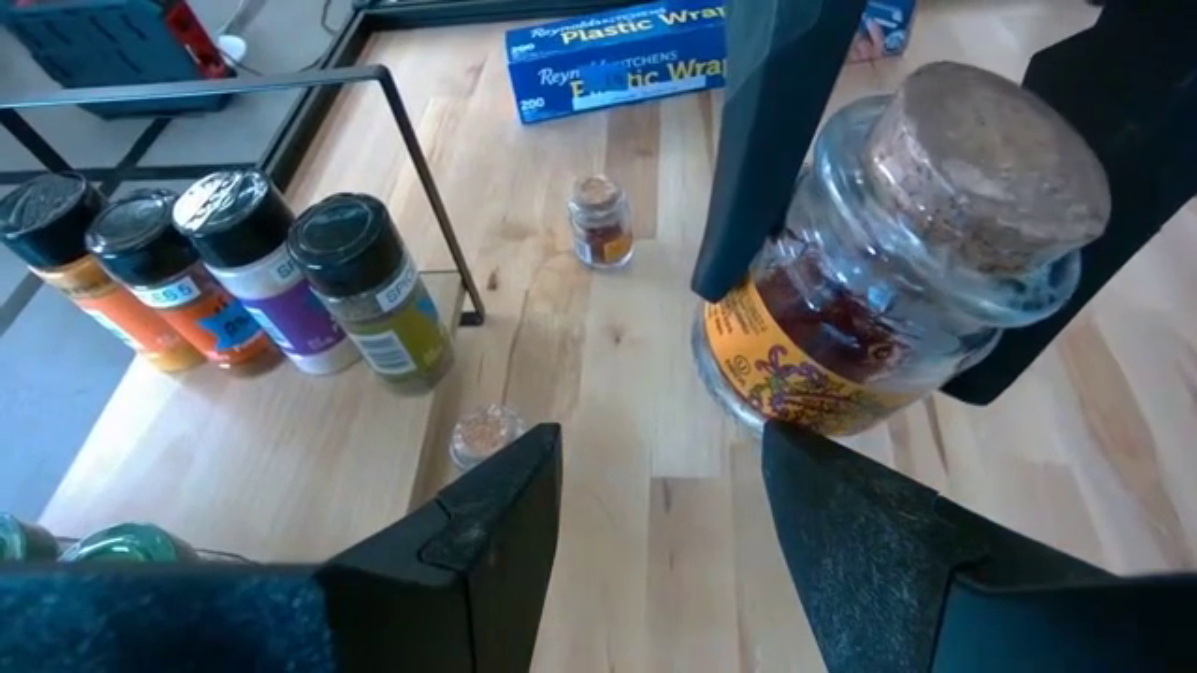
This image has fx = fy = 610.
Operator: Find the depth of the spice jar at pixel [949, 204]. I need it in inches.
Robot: 2.7 inches
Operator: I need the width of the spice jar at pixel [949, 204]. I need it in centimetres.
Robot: 3.9 centimetres
